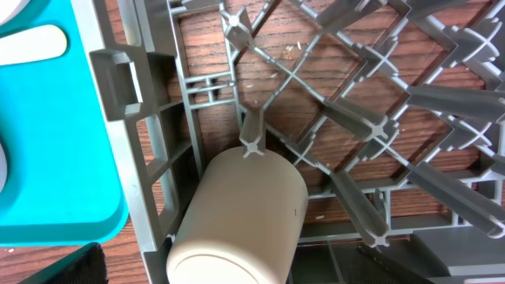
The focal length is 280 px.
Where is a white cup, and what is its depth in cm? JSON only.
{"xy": [232, 253], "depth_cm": 12.3}
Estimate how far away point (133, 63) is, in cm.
13.6
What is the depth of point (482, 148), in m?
0.186
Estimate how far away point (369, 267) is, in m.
0.082
